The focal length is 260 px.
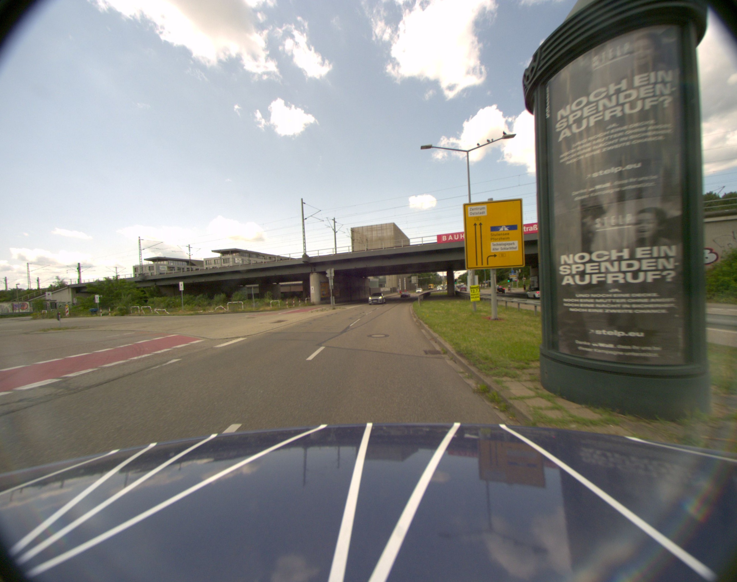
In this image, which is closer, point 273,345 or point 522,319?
point 273,345

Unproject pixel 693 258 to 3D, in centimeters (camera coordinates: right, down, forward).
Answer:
(316, -35, 253)

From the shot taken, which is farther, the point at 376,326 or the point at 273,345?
the point at 376,326

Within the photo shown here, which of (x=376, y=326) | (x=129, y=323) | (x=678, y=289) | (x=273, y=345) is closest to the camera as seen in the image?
(x=678, y=289)

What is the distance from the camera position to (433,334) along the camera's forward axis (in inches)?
351

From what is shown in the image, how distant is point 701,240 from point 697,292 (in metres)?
0.50

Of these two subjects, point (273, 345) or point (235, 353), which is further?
point (273, 345)

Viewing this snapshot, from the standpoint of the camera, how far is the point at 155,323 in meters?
19.5

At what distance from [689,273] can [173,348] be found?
38.7 ft

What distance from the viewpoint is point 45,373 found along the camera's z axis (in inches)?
243

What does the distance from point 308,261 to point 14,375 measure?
3114 centimetres

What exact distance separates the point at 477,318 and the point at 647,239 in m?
11.0

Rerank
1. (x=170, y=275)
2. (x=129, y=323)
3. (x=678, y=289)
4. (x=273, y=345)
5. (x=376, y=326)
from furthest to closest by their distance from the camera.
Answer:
(x=170, y=275)
(x=129, y=323)
(x=376, y=326)
(x=273, y=345)
(x=678, y=289)

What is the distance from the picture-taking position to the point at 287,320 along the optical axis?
54.3 feet

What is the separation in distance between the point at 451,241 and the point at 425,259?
433cm

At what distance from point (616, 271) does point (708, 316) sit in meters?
0.88

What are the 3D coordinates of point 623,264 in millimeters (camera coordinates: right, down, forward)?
(2620, -299, 2670)

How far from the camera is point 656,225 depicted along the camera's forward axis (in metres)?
2.54

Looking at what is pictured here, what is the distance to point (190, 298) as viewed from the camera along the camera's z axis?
4769 centimetres

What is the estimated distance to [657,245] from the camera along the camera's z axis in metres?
2.57

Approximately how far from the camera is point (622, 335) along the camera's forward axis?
269 centimetres

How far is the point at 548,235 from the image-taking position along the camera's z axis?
10.7 ft

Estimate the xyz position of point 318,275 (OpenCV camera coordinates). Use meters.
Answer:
(-7.61, -2.80, 38.61)
